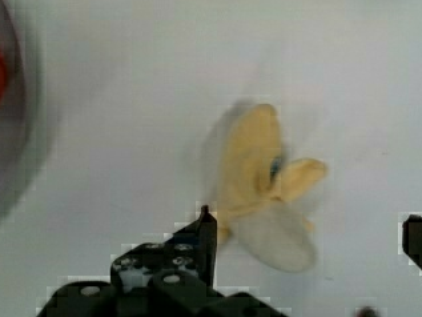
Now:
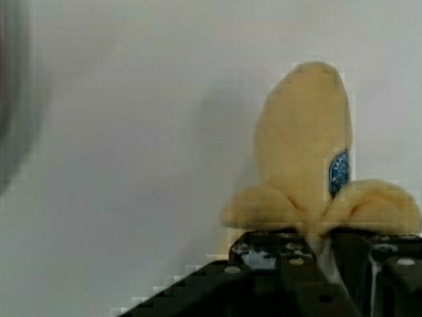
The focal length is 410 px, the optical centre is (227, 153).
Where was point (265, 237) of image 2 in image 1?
on the gripper
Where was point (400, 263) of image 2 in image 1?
on the gripper
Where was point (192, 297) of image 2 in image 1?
on the gripper
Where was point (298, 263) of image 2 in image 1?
on the gripper
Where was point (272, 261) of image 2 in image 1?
on the gripper
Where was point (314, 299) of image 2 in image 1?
on the gripper
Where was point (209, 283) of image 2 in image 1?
on the gripper
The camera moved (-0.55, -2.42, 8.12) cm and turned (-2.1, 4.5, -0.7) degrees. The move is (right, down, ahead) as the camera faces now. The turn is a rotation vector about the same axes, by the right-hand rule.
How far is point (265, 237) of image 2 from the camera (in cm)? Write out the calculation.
In image 1: it moves with the camera, so can't triangulate
Depth ≈ 13.6 cm
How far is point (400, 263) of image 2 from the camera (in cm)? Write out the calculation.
In image 1: it moves with the camera, so can't triangulate
Depth ≈ 11.7 cm
